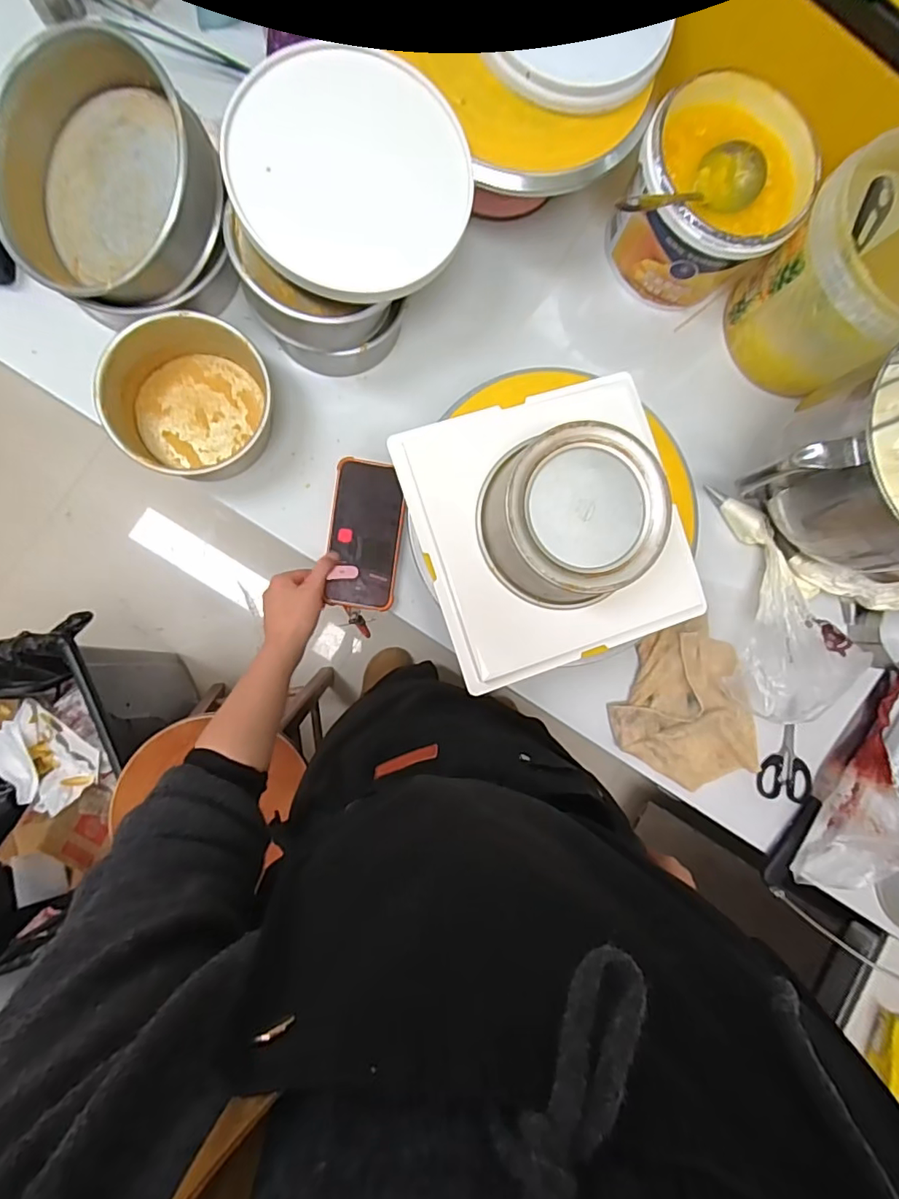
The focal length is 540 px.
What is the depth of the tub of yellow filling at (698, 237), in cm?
61.3
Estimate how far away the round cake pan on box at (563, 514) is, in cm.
48.3
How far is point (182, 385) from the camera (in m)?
0.532
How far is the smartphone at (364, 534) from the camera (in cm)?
61.2
